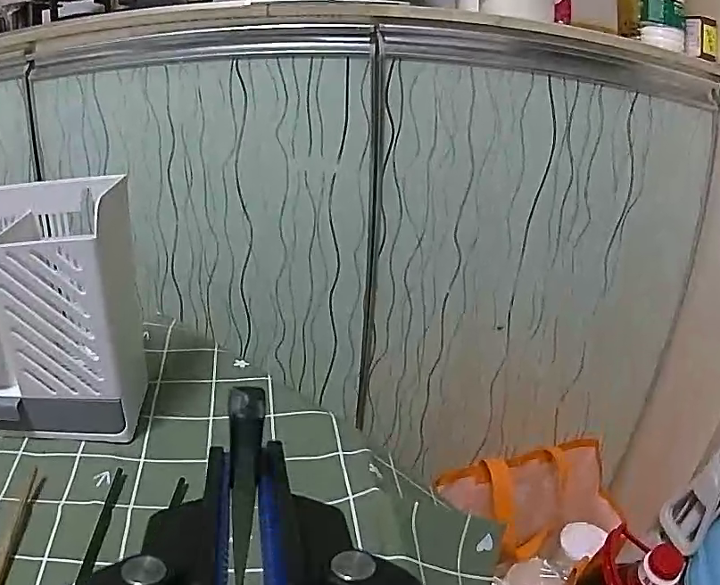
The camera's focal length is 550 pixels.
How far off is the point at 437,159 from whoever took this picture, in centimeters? 60.3
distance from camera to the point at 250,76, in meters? 0.587
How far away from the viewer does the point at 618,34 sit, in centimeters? 60.2
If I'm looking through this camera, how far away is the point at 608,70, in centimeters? 55.3
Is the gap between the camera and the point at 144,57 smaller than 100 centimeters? Yes.
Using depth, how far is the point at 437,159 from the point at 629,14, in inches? 14.0
